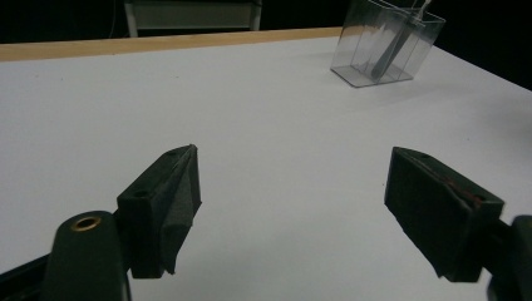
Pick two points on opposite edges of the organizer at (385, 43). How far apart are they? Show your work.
True span ≈ 13.4 cm
Edge pixels: (338, 43), (433, 43)
Apparent span = 433 − 338 = 95 px
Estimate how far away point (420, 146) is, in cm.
29.2
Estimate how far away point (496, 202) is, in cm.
6.4
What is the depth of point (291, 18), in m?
1.849
